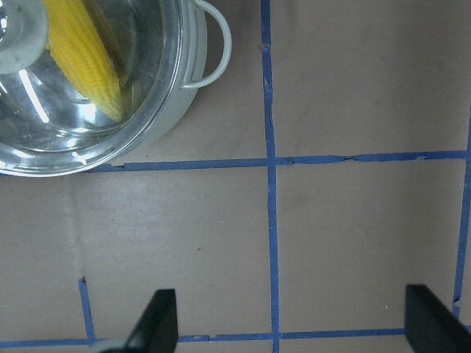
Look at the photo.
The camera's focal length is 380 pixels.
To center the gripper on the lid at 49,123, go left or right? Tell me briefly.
The lid at 49,123? left.
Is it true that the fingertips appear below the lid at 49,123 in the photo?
Yes.
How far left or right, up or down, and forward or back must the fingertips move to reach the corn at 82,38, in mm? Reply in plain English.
168 millimetres to the left, 144 millimetres up and 184 millimetres forward in the hand's frame.
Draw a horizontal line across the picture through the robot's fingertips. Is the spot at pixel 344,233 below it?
No.
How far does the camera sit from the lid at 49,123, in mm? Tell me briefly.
That's 373 millimetres.
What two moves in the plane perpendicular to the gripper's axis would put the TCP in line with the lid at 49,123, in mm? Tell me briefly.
You'd move 222 millimetres to the left and 69 millimetres up.
